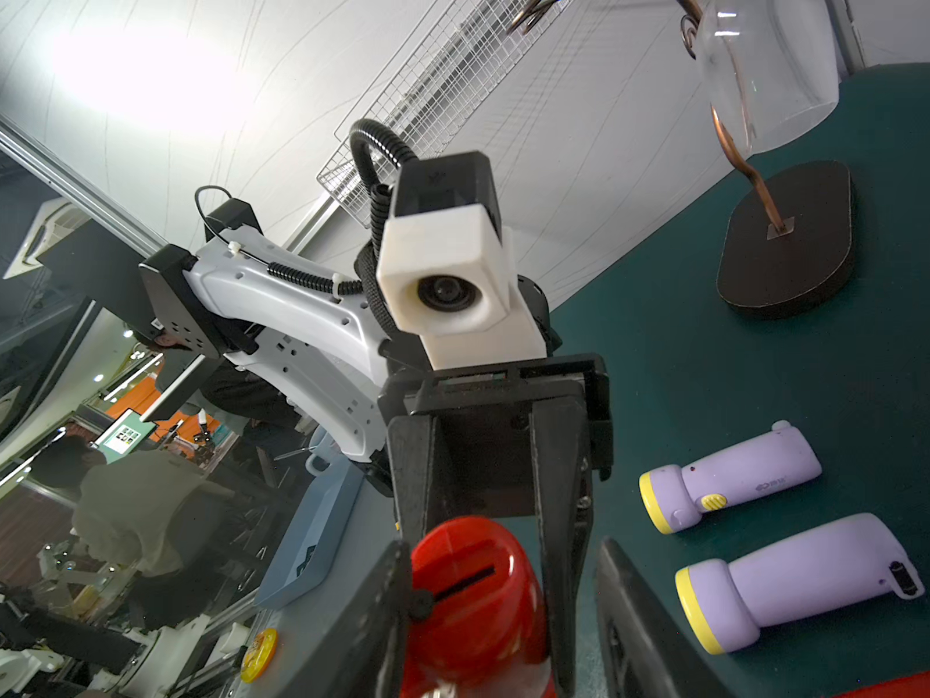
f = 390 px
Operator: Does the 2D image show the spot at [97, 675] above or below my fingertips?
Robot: In the 2D image, the spot at [97, 675] is below the fingertips.
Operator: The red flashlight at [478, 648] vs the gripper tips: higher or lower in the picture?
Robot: The red flashlight at [478, 648] is lower in the picture.
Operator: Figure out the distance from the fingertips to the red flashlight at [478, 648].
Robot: Something like 0.7 inches.
